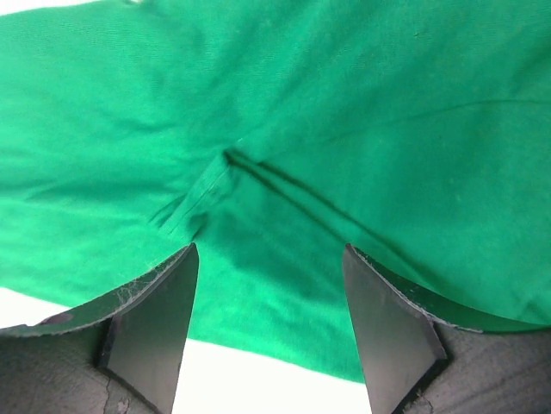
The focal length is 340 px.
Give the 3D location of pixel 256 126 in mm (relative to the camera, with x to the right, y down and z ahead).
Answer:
(-8, -36, 151)

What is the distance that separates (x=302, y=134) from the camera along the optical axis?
0.478 ft

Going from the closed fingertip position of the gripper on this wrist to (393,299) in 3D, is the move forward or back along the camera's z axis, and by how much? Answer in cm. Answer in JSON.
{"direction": "back", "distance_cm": 6.0}

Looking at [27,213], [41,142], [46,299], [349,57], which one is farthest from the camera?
[46,299]

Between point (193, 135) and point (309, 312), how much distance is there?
113 mm

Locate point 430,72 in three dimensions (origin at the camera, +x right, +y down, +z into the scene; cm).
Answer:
(5.6, -4.8, 12.0)

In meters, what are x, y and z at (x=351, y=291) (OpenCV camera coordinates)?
(0.031, 0.034, 0.136)

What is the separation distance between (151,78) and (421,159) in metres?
0.12

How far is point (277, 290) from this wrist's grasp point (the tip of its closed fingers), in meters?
0.04

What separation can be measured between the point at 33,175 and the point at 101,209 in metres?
0.07

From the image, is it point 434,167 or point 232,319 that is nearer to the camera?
point 434,167

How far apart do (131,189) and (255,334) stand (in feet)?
0.37

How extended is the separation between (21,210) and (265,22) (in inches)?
8.77

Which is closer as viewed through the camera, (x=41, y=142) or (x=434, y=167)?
(x=434, y=167)

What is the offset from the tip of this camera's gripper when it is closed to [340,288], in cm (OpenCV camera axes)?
(3.6, 2.1, 2.5)

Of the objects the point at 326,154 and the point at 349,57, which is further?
the point at 326,154

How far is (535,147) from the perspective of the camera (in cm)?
12.2

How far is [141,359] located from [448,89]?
0.437 ft

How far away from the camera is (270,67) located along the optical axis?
13.7 cm

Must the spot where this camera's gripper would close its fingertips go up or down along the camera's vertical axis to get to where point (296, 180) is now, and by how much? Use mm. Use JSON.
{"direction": "up", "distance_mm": 33}

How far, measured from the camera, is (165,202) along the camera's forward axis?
178mm

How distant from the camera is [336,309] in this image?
0.593 feet

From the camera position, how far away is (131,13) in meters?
0.14

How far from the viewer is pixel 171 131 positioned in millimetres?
164

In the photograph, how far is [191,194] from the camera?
0.557 feet

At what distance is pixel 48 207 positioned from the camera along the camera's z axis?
0.693 feet

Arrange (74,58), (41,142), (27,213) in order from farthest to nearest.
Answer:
(27,213) → (41,142) → (74,58)
